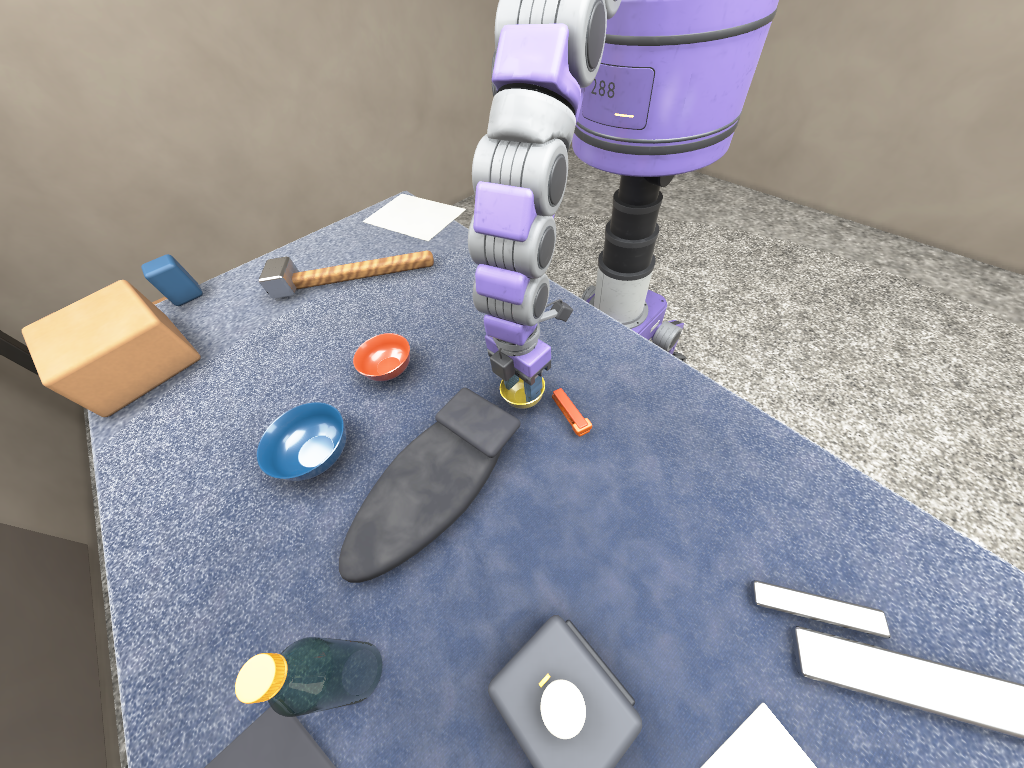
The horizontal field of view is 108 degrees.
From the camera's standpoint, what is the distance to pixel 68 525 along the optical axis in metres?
1.290

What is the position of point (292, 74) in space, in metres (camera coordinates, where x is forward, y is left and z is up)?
(1.674, 0.993, 1.401)

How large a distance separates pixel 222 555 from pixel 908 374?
7.222ft

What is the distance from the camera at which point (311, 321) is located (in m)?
0.864

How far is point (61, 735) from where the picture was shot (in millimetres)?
896

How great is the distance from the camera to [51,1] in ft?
3.949

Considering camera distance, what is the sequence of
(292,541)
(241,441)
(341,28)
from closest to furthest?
(292,541) < (241,441) < (341,28)

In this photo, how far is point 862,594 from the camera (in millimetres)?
456

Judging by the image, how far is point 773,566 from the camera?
0.483 m

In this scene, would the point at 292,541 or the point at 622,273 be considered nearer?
the point at 292,541

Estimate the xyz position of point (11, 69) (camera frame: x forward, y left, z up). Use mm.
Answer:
(1226, 1659, 1043)

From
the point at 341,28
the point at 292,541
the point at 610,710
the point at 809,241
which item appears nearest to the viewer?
the point at 610,710

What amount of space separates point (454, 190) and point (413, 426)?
234.4cm

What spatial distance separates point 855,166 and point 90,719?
143.65 inches

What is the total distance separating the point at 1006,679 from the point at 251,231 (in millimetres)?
2654

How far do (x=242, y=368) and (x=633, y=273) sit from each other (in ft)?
3.268

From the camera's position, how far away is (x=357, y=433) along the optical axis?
666 millimetres

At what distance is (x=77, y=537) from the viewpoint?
1.290 meters

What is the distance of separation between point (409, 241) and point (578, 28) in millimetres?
783

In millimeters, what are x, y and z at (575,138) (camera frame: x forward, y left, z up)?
(812, -139, 539)

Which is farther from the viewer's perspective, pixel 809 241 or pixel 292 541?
pixel 809 241

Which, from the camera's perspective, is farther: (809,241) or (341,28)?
(809,241)

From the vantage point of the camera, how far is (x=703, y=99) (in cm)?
64.3
